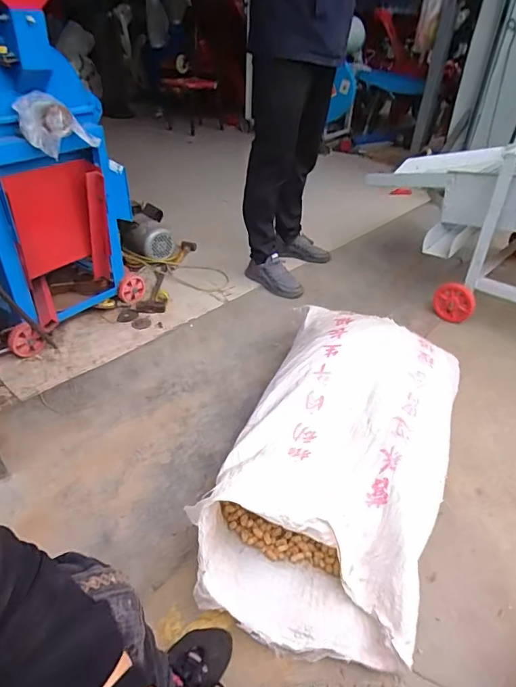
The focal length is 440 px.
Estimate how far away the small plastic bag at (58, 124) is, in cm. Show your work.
Endpoints: (34, 91), (93, 148)
Physical span ≈ 21.7 cm
Apparent span = √((93 - 34)² + (148 - 91)²) = 82 px
Distance = focal length · physical span / apparent span = 440 · 21.7 / 82 = 116.4 cm
